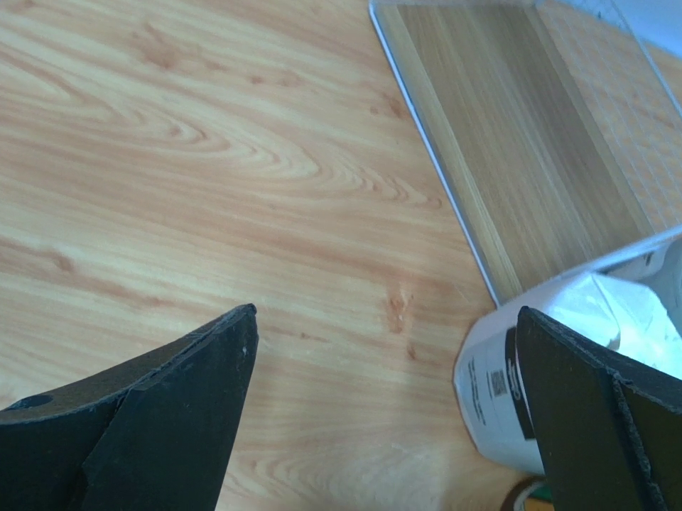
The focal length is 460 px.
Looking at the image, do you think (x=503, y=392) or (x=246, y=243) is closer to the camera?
(x=503, y=392)

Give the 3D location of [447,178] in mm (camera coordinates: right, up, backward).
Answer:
(88, 63, -370)

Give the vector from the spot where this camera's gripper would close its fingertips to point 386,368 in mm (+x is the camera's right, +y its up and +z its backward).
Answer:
(17, -57, -163)

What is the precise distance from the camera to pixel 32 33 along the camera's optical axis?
33.9cm

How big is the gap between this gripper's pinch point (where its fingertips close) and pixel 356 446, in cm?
17.4

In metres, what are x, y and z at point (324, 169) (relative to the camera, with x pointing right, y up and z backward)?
(-0.012, 0.065, -0.355)

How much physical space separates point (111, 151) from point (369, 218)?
181 mm

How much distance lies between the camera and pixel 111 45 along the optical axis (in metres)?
0.350

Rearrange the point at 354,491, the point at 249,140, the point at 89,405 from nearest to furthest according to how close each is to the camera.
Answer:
the point at 89,405
the point at 354,491
the point at 249,140

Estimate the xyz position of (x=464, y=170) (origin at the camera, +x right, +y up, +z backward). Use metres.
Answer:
(0.102, 0.070, -0.371)

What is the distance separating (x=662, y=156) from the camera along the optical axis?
45.7 cm

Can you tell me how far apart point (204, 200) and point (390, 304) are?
14.7 centimetres

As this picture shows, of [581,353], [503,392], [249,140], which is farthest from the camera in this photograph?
[249,140]

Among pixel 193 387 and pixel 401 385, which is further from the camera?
pixel 401 385

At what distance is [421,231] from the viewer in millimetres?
356

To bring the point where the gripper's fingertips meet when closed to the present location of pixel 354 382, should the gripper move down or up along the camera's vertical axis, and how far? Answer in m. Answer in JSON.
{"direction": "down", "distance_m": 0.064}

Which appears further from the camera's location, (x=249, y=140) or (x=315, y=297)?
(x=249, y=140)

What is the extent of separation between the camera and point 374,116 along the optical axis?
15.13 inches

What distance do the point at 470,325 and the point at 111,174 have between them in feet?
0.881

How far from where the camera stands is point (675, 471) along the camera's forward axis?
0.062 meters

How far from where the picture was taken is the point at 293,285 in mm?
318

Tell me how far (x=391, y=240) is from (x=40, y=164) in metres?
0.234

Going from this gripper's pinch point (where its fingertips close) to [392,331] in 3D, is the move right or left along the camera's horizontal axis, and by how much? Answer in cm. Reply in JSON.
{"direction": "right", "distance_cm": 2.2}

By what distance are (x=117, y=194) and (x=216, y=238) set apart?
0.220 ft

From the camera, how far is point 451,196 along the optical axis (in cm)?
37.2

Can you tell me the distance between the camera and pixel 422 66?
40.0 centimetres

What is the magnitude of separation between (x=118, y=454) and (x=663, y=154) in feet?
1.830
